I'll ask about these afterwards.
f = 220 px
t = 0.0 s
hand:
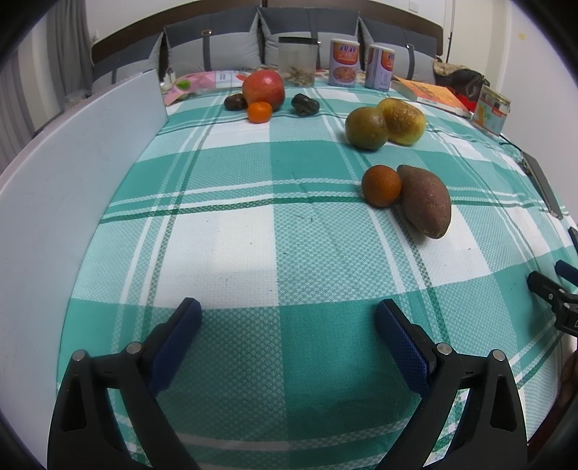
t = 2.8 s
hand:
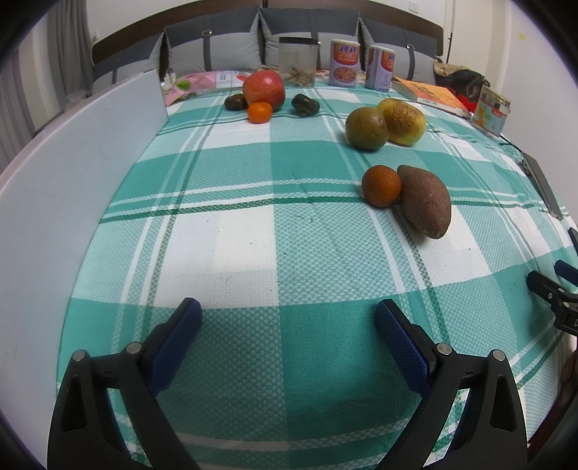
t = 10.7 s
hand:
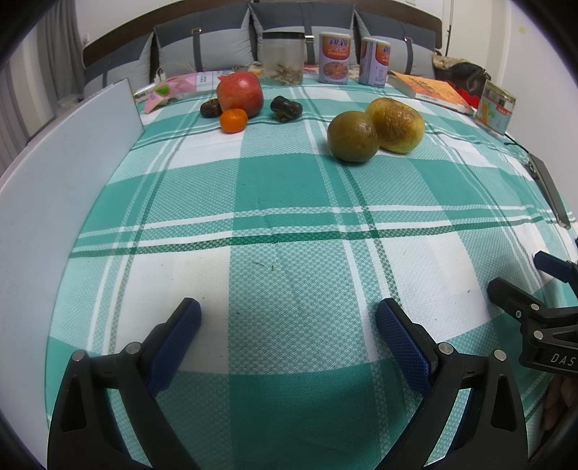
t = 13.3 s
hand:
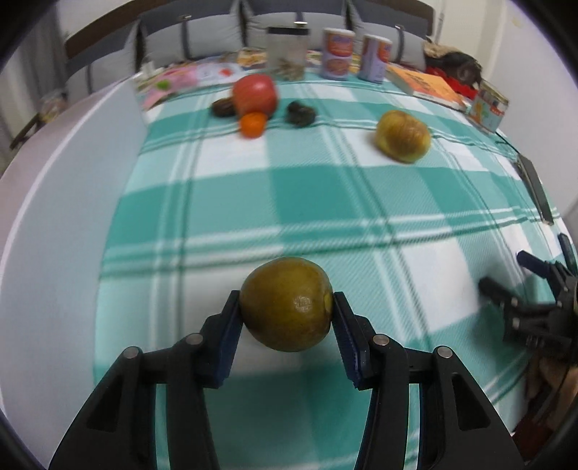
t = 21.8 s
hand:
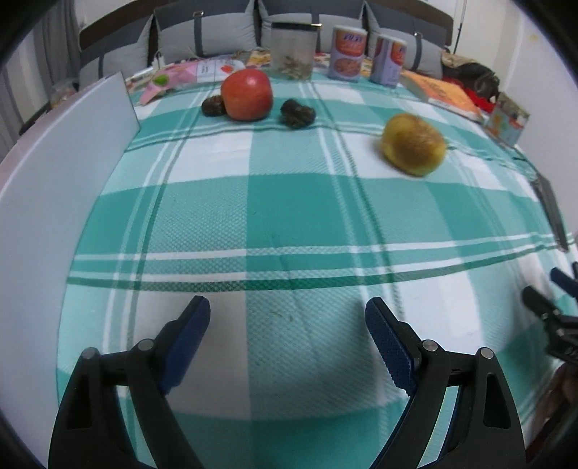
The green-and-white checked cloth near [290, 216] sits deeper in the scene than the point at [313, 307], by 3.5 cm.
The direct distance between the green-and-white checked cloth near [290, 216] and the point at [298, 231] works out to 1.4 cm.
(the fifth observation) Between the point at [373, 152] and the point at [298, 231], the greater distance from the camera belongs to the point at [373, 152].
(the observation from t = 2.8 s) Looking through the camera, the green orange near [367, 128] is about 19.1 cm away.
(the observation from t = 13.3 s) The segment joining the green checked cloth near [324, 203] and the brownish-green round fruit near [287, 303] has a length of 12.0 cm.
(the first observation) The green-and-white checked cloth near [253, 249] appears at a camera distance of 13.7 cm.
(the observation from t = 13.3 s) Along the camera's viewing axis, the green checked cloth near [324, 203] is 18.9 cm out.
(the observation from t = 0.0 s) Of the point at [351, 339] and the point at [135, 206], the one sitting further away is the point at [135, 206].
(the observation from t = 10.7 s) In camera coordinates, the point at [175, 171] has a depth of 19.2 cm.
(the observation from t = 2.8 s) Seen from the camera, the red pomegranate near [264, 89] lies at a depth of 24.7 cm.
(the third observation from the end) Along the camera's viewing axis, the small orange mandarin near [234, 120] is 21.9 cm out.
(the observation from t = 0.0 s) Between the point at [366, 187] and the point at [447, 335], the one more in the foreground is the point at [447, 335].
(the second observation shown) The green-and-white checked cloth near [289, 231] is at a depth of 14.5 cm.
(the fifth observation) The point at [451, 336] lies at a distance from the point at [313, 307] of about 10.1 cm.
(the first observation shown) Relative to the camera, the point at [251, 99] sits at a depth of 25.8 cm.
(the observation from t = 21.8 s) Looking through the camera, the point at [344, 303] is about 12.5 cm away.
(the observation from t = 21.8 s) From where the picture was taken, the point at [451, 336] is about 11.0 cm away.
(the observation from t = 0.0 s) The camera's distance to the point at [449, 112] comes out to 38.4 cm.
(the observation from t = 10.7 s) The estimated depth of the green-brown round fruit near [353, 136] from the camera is 16.2 cm.
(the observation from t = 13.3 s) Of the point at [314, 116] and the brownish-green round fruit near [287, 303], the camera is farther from the point at [314, 116].
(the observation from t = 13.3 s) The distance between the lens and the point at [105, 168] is 16.4 cm.
